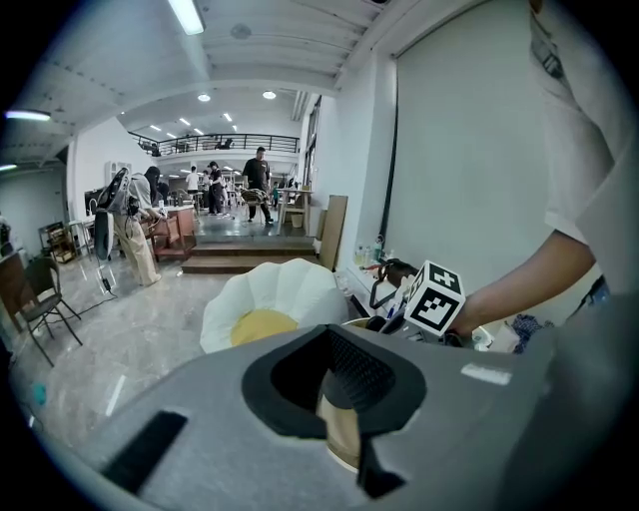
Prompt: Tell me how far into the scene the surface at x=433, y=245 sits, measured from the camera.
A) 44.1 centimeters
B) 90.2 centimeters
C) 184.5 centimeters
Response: B

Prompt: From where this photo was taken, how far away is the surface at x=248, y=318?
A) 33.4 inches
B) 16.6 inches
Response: A

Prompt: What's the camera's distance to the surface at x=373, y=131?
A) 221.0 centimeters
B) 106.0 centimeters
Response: B

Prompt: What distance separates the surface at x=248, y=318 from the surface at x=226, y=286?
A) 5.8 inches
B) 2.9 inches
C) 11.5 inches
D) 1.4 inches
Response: C

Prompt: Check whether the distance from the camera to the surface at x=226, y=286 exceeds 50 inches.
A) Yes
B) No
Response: B

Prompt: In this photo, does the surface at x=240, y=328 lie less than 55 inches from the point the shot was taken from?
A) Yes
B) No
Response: A

